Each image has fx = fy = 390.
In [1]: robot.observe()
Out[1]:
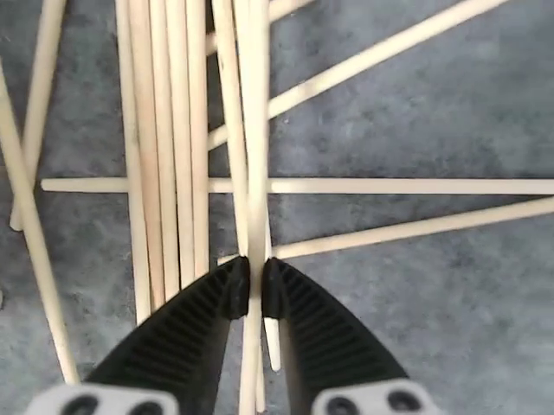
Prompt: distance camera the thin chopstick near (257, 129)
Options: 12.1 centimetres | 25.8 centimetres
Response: 12.1 centimetres

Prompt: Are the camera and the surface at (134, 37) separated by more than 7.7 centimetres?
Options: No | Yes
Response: Yes

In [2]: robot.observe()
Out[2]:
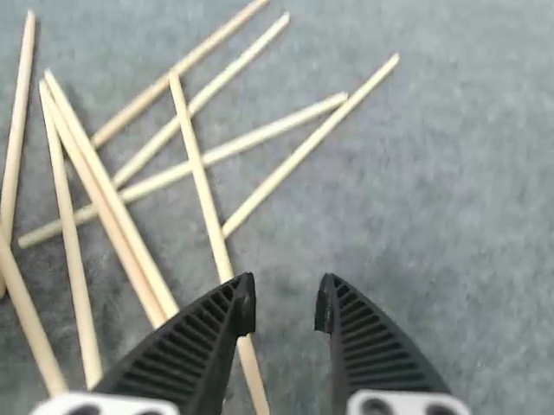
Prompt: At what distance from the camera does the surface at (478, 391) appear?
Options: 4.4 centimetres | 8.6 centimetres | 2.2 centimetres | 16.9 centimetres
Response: 16.9 centimetres

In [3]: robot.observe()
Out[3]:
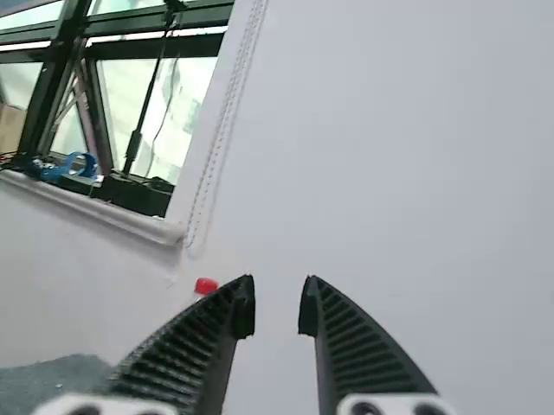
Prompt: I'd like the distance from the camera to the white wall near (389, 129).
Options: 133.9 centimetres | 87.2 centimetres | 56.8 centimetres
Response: 56.8 centimetres

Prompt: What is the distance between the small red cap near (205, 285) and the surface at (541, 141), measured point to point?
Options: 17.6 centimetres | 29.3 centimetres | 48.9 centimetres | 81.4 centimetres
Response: 48.9 centimetres

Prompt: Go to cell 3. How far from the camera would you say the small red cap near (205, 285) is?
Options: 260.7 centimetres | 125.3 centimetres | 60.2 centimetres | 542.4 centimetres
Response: 60.2 centimetres

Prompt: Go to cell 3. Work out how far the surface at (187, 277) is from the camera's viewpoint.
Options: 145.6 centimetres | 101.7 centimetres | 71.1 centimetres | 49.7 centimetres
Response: 71.1 centimetres

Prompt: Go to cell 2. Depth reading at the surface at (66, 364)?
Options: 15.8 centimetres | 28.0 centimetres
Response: 15.8 centimetres

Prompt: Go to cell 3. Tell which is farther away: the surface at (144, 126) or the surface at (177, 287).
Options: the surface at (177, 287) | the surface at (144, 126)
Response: the surface at (144, 126)

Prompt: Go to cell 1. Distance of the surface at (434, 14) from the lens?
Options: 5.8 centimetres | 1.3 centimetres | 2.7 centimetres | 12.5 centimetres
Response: 12.5 centimetres

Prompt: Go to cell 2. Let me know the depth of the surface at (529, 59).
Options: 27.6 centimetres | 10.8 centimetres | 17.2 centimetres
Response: 27.6 centimetres

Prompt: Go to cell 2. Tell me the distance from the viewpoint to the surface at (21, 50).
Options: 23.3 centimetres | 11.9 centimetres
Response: 23.3 centimetres

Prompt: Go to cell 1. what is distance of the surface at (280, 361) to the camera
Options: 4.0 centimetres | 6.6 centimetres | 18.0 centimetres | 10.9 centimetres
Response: 18.0 centimetres

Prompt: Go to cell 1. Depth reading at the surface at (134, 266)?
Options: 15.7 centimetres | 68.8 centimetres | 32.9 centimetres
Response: 15.7 centimetres

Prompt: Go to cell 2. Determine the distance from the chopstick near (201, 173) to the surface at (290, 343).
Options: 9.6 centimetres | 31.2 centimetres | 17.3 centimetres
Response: 9.6 centimetres

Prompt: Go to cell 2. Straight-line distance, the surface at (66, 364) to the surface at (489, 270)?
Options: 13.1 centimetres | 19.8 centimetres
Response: 19.8 centimetres

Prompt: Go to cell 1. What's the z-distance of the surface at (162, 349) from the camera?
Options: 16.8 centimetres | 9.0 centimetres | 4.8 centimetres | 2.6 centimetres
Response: 9.0 centimetres

